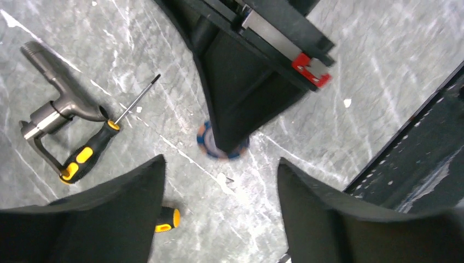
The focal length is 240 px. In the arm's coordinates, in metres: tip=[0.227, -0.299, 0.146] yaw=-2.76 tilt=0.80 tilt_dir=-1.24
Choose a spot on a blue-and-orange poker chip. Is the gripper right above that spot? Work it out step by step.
Blue-and-orange poker chip: pixel (203, 141)
Spot straight below the gripper: (220, 138)
Error right in the image ≈ -0.020 m
Error up in the image ≈ -0.004 m
Image right, in the arm's axes = (cos(yaw), sin(yaw)) = (cos(-2.76), sin(-2.76)) = (-0.928, -0.372)
Image up, in the arm's axes = (-sin(yaw), cos(yaw)) = (0.372, -0.928)
Move = error right × image right + error up × image up = -0.020 × (-0.928, -0.372) + (-0.004) × (0.372, -0.928) = (0.017, 0.011) m
Target = tip + move = (0.227, -0.299) + (0.017, 0.011) = (0.244, -0.288) m
Length of the move = √(0.017² + 0.011²) = 0.02025 m
Lined up (within 0.02 m)? 0.02025 ≥ 0.02, so no
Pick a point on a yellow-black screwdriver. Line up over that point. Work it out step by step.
Yellow-black screwdriver: pixel (81, 161)
Spot straight below the gripper: (220, 138)
Error right in the image ≈ -0.151 m
Error up in the image ≈ -0.024 m
Image right, in the arm's axes = (cos(yaw), sin(yaw)) = (cos(-2.76), sin(-2.76)) = (-0.928, -0.372)
Image up, in the arm's axes = (-sin(yaw), cos(yaw)) = (0.372, -0.928)
Move = error right × image right + error up × image up = -0.151 × (-0.928, -0.372) + (-0.024) × (0.372, -0.928) = (0.131, 0.078) m
Target = tip + move = (0.227, -0.299) + (0.131, 0.078) = (0.358, -0.221) m
Length of the move = √(0.131² + 0.078²) = 0.152 m
Lined up already (within 0.02 m)? 0.152 ≥ 0.02, so no
